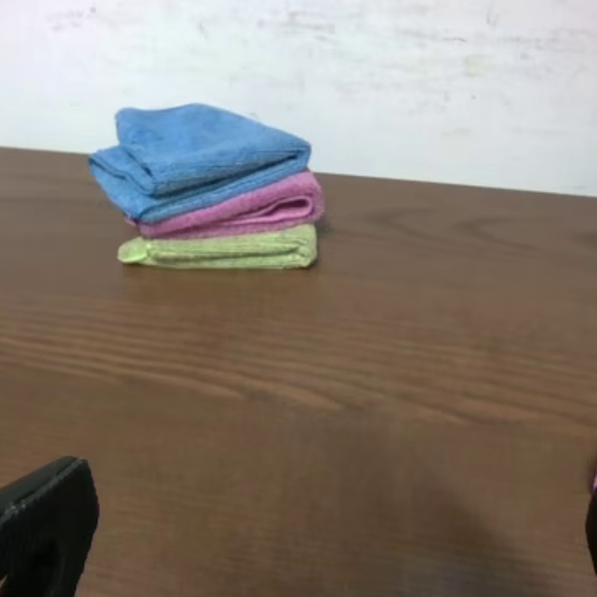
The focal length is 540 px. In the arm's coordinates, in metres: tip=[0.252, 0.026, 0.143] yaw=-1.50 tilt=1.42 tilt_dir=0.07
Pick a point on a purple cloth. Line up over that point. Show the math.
Purple cloth: pixel (281, 206)
Going straight down, the gripper lands: below the image
Error right in the image ≈ -0.045 m
Error up in the image ≈ 0.355 m
Image right, in the arm's axes = (cos(yaw), sin(yaw)) = (cos(-1.50), sin(-1.50)) = (0.071, -0.997)
Image up, in the arm's axes = (-sin(yaw), cos(yaw)) = (0.997, 0.071)
Move = error right × image right + error up × image up = -0.045 × (0.071, -0.997) + 0.355 × (0.997, 0.071) = (0.351, 0.070) m
Target = tip + move = (0.252, 0.026) + (0.351, 0.070) = (0.603, 0.096) m
Distance to move = √(0.351² + 0.070²) = 0.358 m
Already lined up (within 0.02 m)? 0.358 ≥ 0.02, so no
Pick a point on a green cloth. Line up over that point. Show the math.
Green cloth: pixel (281, 249)
Going straight down, the gripper lands: below the image
Error right in the image ≈ -0.043 m
Error up in the image ≈ 0.318 m
Image right, in the arm's axes = (cos(yaw), sin(yaw)) = (cos(-1.50), sin(-1.50)) = (0.071, -0.997)
Image up, in the arm's axes = (-sin(yaw), cos(yaw)) = (0.997, 0.071)
Move = error right × image right + error up × image up = -0.043 × (0.071, -0.997) + 0.318 × (0.997, 0.071) = (0.314, 0.065) m
Target = tip + move = (0.252, 0.026) + (0.314, 0.065) = (0.566, 0.091) m
Distance to move = √(0.314² + 0.065²) = 0.321 m
Already lined up (within 0.02 m)? 0.321 ≥ 0.02, so no
